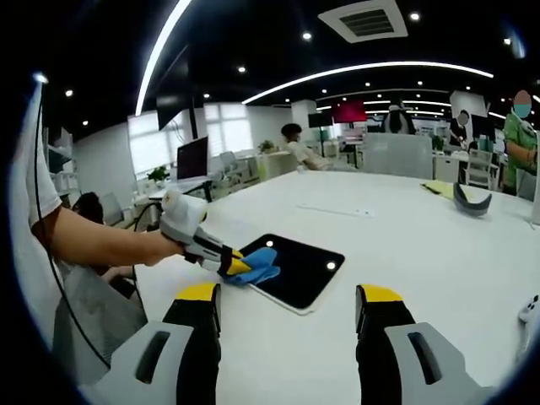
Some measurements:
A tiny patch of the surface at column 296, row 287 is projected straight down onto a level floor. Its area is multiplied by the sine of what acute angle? 90°
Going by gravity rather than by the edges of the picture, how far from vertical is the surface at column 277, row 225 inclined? 90°
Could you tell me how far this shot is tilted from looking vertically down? 72°
